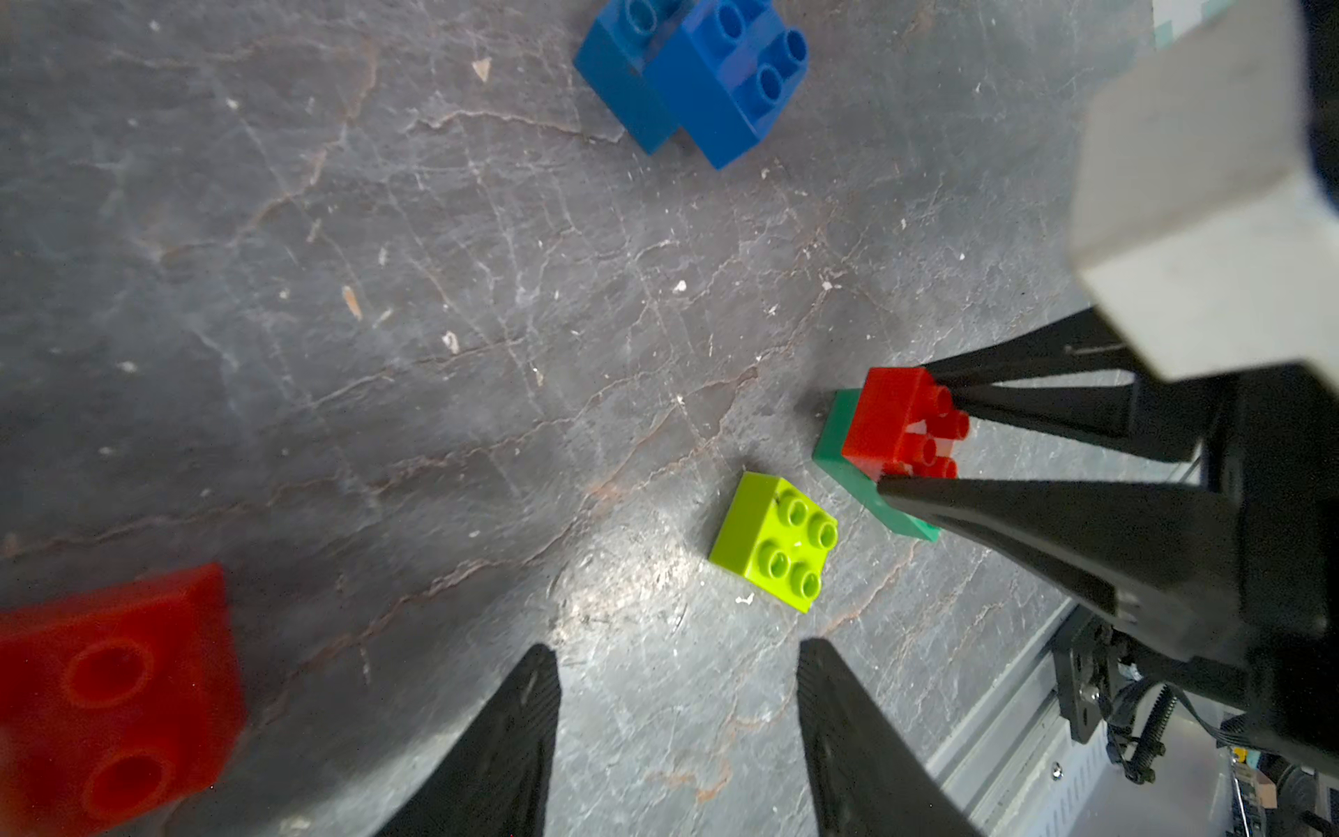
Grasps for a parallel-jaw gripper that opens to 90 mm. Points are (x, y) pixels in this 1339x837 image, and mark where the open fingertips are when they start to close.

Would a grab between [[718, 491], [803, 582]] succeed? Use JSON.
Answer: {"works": true}

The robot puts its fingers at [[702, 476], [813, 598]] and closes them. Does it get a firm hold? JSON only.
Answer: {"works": true}

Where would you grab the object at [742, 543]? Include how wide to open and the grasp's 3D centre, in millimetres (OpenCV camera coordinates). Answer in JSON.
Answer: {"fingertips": [[686, 484], [828, 575]], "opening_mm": 75, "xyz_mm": [31, 42, 162]}

